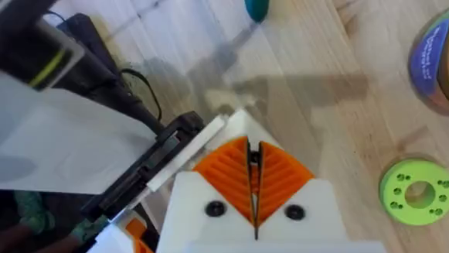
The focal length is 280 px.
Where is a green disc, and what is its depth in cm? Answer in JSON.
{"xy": [418, 211], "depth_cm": 36.7}
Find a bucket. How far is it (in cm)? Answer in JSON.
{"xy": [430, 63], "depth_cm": 29.4}
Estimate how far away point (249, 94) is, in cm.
37.6
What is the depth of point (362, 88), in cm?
36.5
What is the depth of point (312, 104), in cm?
37.3
